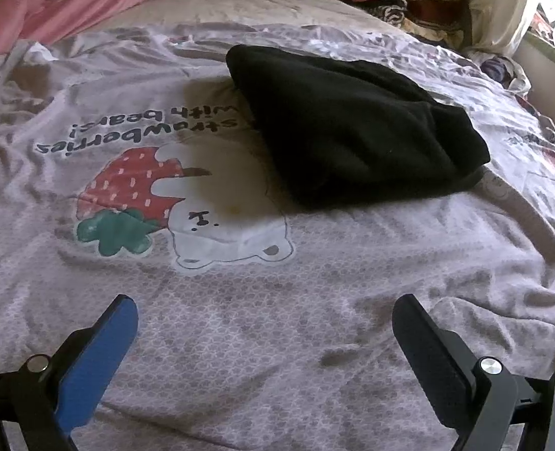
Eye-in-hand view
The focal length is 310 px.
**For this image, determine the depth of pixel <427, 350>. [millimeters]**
82 mm.

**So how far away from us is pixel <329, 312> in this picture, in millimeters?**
161 mm.

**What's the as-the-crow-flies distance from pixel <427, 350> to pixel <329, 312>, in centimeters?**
8.2 cm.

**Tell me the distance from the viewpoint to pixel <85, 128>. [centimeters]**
26.4 cm.

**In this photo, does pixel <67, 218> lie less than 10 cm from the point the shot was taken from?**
Nope.

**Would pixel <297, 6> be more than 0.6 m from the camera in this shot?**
Yep.

